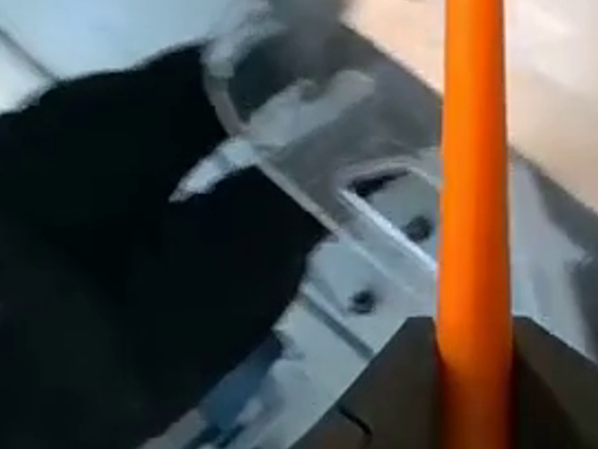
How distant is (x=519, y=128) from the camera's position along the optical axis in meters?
0.28

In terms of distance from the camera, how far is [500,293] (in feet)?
0.28

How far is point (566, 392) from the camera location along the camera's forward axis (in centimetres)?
7.4

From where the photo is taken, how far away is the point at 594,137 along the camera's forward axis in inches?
10.32

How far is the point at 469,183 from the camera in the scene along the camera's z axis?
85 millimetres

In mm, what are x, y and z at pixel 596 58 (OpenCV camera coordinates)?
(107, -59, 242)

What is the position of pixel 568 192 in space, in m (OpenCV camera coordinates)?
(0.109, -0.013, 0.276)

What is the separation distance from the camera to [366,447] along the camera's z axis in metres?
0.07

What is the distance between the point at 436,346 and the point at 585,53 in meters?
0.19

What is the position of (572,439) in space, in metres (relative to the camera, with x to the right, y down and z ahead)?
(0.027, 0.021, 0.066)

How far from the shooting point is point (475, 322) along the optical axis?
0.08 m

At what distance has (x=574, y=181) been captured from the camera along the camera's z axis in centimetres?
28.0

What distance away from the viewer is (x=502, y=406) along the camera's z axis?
0.08 m
